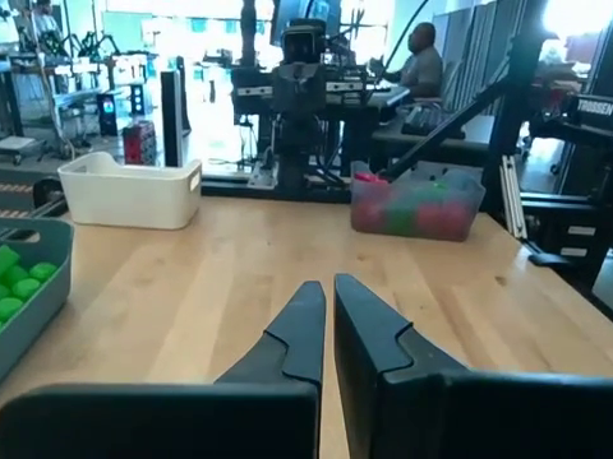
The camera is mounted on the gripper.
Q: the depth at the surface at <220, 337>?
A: 38.2 cm
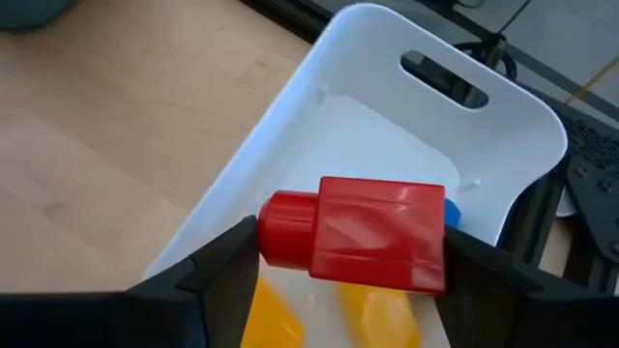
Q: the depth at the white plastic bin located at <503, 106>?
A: 18.2 cm
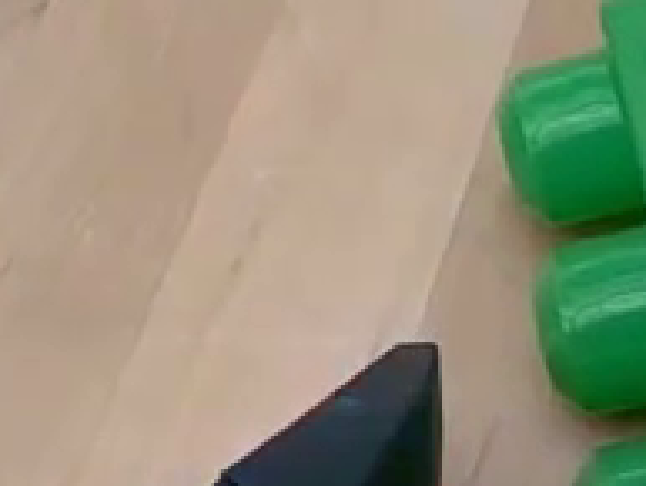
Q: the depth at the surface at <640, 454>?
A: 14.1 cm
